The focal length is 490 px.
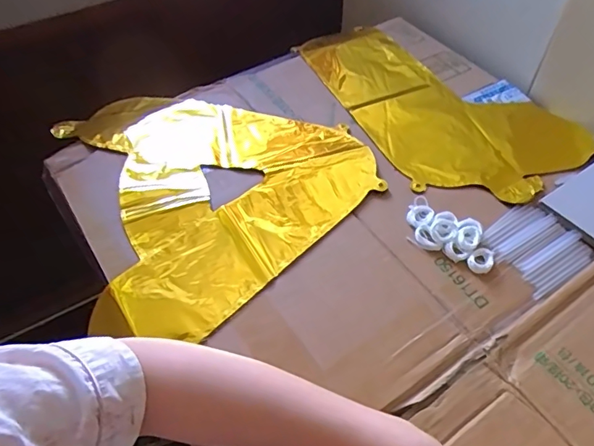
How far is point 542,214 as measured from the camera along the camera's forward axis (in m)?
0.525

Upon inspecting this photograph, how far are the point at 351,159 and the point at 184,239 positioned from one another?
8.31 inches

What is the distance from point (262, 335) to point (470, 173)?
310 millimetres

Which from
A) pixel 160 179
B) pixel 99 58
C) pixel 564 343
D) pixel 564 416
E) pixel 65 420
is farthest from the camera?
pixel 99 58

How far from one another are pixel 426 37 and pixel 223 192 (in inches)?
17.25

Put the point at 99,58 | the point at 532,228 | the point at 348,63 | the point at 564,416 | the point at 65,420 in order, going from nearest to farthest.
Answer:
the point at 65,420, the point at 564,416, the point at 532,228, the point at 348,63, the point at 99,58

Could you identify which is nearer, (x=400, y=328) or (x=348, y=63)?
(x=400, y=328)

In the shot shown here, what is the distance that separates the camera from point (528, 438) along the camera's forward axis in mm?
385

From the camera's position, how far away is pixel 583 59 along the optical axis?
0.601m

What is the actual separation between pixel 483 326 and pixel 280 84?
16.82 inches

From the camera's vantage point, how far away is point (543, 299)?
46.5cm

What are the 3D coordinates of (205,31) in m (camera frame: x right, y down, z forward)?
(-0.206, -0.429, 1.092)

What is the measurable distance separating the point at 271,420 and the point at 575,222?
1.275 feet

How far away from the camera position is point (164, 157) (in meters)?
0.592

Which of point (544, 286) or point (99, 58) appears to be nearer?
point (544, 286)

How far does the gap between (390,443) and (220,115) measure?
17.58 inches

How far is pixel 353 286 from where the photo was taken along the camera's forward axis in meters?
0.473

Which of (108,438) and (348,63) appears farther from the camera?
(348,63)

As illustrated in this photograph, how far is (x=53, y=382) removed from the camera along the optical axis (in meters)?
0.291

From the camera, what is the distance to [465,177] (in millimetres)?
564

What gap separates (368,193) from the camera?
0.542 meters

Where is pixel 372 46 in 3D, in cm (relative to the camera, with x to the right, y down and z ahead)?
(11.3, -26.4, 72.6)

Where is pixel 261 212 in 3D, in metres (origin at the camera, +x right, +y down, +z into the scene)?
(-0.039, -0.012, 0.528)
